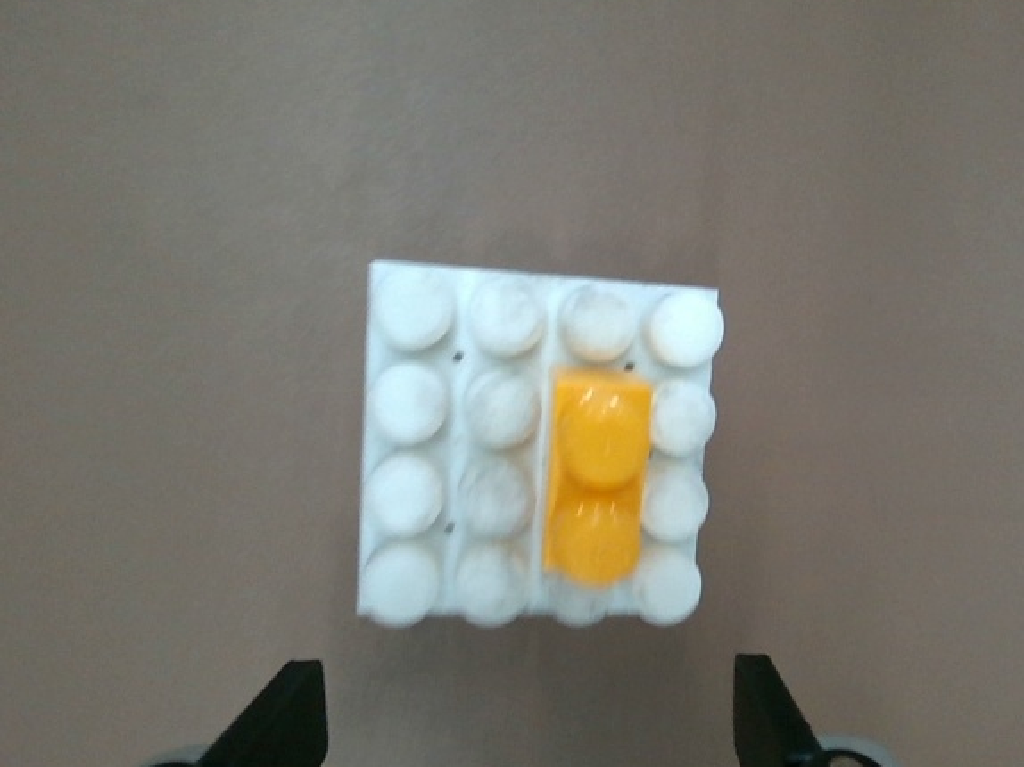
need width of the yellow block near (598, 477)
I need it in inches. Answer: Something like 1.2 in.
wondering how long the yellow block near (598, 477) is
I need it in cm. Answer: It's 6.7 cm long.
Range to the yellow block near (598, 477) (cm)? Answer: About 20.7 cm.
